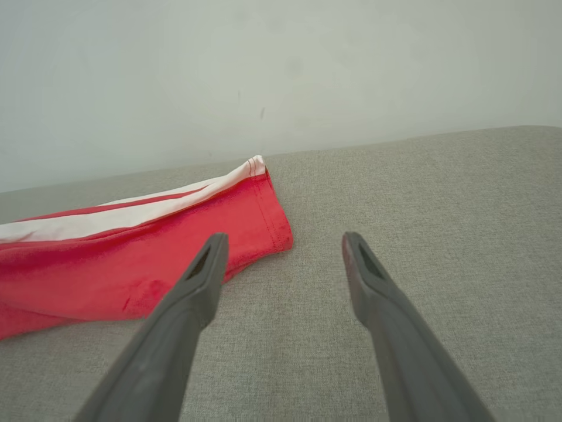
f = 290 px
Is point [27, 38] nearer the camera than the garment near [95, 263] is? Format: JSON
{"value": false}
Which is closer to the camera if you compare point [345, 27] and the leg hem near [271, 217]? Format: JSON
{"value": "leg hem near [271, 217]"}
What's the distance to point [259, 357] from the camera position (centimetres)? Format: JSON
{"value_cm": 18.0}
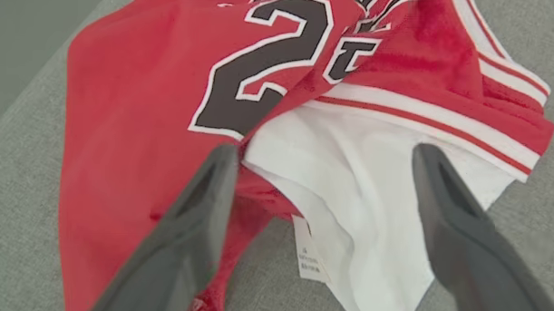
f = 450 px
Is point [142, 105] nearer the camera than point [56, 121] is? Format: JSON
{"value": true}
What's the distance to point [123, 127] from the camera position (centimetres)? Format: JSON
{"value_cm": 19.7}
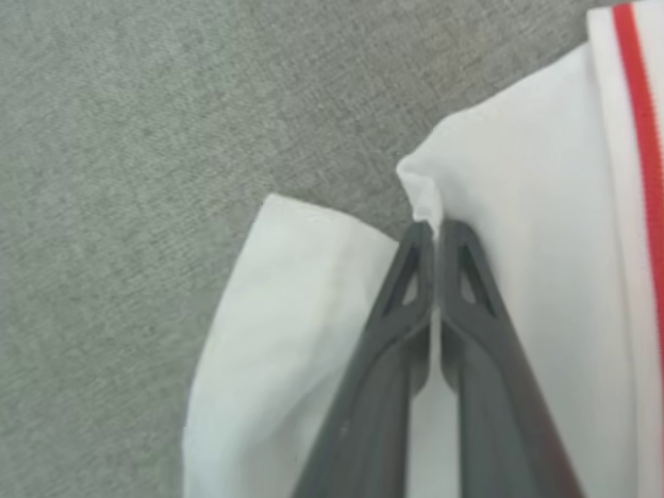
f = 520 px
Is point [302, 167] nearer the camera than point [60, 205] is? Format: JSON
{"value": true}
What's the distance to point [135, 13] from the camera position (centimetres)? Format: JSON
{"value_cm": 11.4}
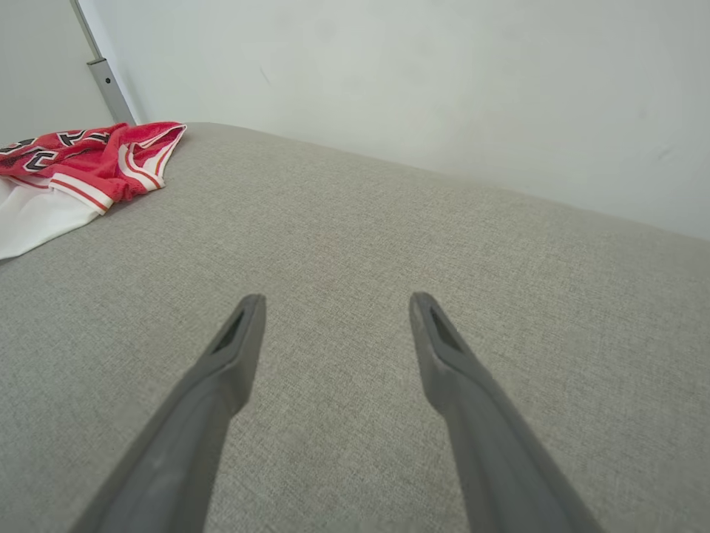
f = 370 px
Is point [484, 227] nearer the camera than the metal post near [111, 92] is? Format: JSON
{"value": true}
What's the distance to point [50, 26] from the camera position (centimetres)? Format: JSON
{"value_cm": 70.3}
